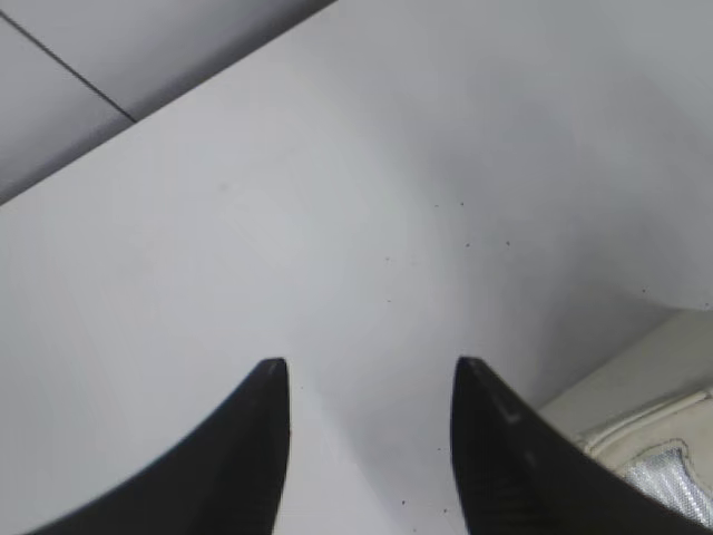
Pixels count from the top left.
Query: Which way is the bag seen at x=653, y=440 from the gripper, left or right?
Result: right
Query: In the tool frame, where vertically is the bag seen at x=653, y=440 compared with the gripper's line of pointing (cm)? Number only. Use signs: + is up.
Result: -9.0
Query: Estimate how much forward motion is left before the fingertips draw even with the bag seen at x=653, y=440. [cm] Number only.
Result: 9.3
